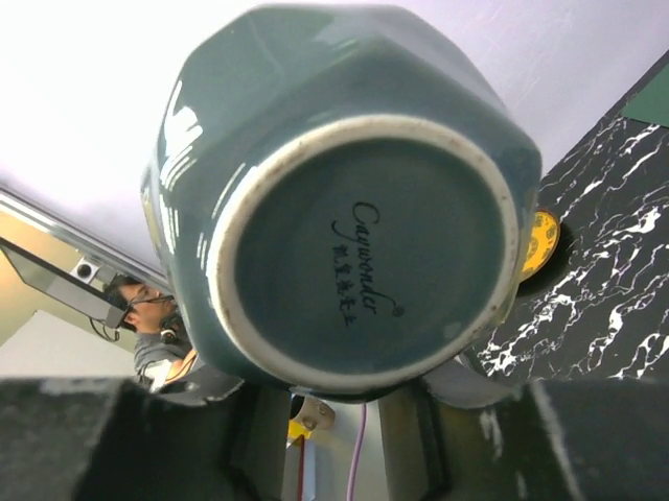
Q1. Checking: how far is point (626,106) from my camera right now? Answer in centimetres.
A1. 65cm

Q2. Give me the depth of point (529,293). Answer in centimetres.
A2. 61cm

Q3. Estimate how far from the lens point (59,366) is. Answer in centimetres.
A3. 213cm

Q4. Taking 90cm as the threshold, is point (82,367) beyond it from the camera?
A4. yes

